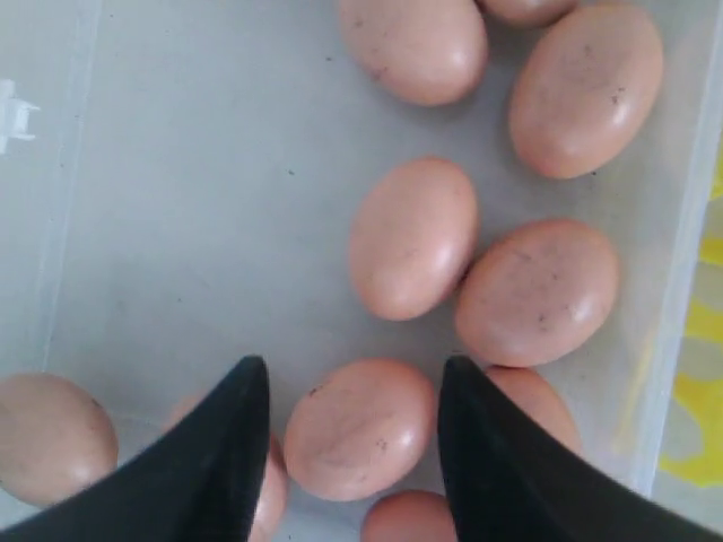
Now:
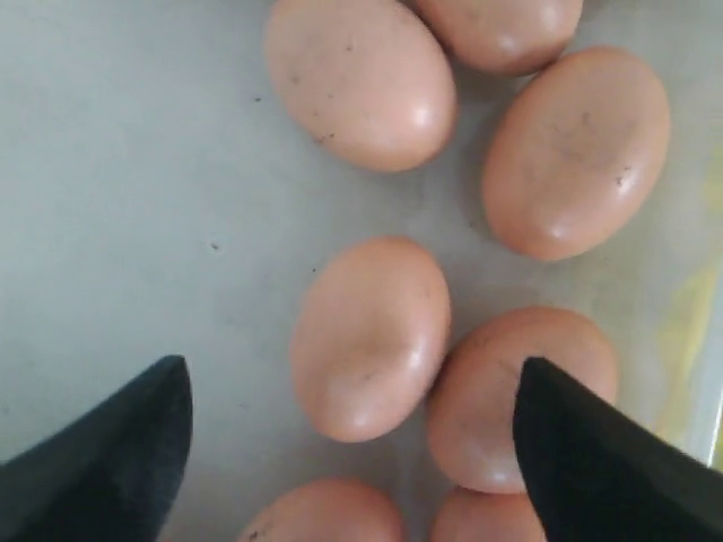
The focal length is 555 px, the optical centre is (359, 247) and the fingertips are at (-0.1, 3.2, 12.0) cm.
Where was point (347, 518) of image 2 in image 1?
[389, 383]
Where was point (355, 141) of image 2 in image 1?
[404, 73]
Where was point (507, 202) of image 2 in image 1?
[527, 125]
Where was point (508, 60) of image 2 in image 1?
[529, 10]
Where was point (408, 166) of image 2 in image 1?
[446, 100]
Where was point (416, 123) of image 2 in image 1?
[453, 60]
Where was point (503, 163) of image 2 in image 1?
[523, 93]
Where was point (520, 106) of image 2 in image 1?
[538, 49]
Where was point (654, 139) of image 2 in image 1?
[646, 67]
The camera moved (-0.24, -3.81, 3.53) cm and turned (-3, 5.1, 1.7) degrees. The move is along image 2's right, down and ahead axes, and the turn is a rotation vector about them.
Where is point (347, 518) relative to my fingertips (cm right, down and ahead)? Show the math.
Same point in image 1: (389, 383)
Lens distortion: small
Corrected for the turn = (389, 383) rotated by (3, -5.1, -1.7) degrees = (343, 352)
Disparity in y = 352 - 518 = -166 px
Pixels from centre = 352 - 247 = 105 px
Depth = (focal length × move down - pixels from centre × move ahead) / disparity = (555 × (-3.81) - 105 × 3.53) / (-166) = (-2114.55 - 370.65) / (-166) = -2485.2 / (-166) = 15.0 cm
Right of the camera = (x - centre x) × depth / focal length = (347 - 359) × 15.0 / 555 = -0.3 cm
Down from the camera = (y - centre y) × depth / focal length = (518 - 247) × 15.0 / 555 = 7.3 cm
From the fingertips = (right, down, depth) - fingertips = (-0.3, 7.3, 15.0) - (-0.1, 3.2, 12.0) = (-0.2, 4.1, 3.0) cm
If I closed now, would that point be between the fingertips? no
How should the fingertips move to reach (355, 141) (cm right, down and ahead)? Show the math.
Same point in image 1: (404, 73)
Lens distortion: small
Corrected for the turn = (404, 73) rotated by (3, -5.1, -1.7) degrees = (349, 41)
Disparity in y = 41 - 141 = -100 px
Pixels from centre = 41 - 247 = -206 px
Depth = (focal length × move down - pixels from centre × move ahead) / disparity = (555 × (-3.81) - (-206) × 3.53) / (-100) = (-2114.55 - (-727.18)) / (-100) = -1387.37 / (-100) = 13.9 cm
Right of the camera = (x - centre x) × depth / focal length = (355 - 359) × 13.9 / 555 = -0.1 cm
Down from the camera = (y - centre y) × depth / focal length = (141 - 247) × 13.9 / 555 = -2.7 cm
From the fingertips = (right, down, depth) - fingertips = (-0.1, -2.7, 13.9) - (-0.1, 3.2, 12.0) = (0.0, -5.9, 1.9) cm
If I closed now, would that point be between the fingertips? no
